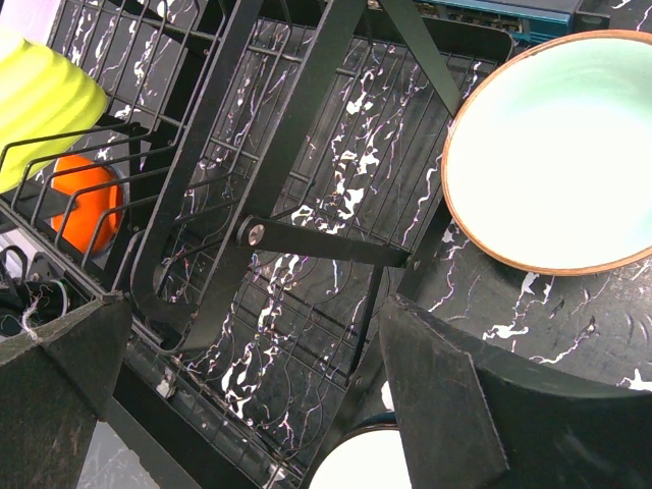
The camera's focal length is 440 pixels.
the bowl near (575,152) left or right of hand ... right
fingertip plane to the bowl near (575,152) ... 4 in
